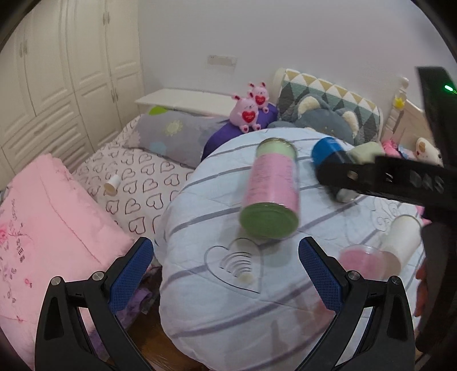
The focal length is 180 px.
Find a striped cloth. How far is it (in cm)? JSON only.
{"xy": [223, 308], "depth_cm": 14.3}
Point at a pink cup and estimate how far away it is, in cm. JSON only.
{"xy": [363, 262], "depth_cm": 12.2}
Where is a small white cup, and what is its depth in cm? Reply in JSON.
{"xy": [112, 184], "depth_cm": 74.9}
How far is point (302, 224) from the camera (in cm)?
21.6
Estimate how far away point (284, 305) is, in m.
0.14
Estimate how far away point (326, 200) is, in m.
0.25
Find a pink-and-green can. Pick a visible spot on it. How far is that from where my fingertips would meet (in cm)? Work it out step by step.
Where the fingertips would meet: pixel (224, 233), depth ≈ 13.1 cm
Pink-and-green can: pixel (271, 188), depth ≈ 17.5 cm
Forward = object depth - fingertip depth = 17.5 - 13.1 = 4.4 cm
Right of the fingertips ≈ 4.8 cm
Down from the fingertips ≈ -3.4 cm
Straight-line distance = √(forward² + right² + down²) = √(4.4² + 4.8² + (-3.4)²) = 7.3 cm
